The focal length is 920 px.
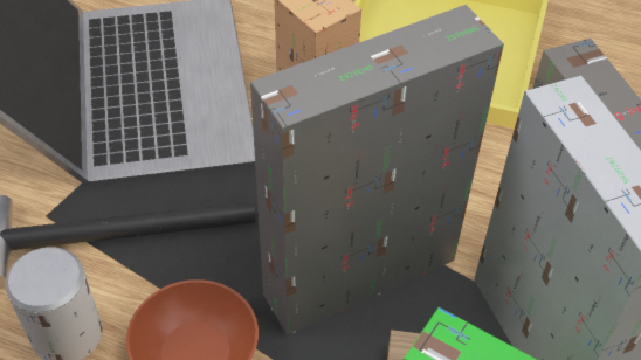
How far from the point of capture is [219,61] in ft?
3.926

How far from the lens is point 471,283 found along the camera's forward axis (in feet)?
3.271

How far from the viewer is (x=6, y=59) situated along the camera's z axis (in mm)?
1027

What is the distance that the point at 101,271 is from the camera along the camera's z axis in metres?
1.000

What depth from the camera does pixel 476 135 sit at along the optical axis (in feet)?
2.800

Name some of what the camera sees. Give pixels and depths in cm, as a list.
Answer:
- bowl (192,337): 94.4 cm
- laptop (103,75): 117.7 cm
- can (54,305): 84.5 cm

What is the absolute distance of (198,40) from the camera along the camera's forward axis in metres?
1.222

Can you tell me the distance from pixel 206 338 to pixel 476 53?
404 mm

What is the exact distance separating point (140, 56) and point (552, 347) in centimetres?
64.6

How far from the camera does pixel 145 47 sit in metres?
1.210

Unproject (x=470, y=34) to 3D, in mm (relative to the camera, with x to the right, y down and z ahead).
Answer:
(125, -121, 780)

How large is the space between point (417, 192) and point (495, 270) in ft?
0.443

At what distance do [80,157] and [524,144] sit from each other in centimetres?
52.9

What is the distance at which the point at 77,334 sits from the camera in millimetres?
894

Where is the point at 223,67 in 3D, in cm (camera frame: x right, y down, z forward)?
(-12.4, -14.5, 119.0)
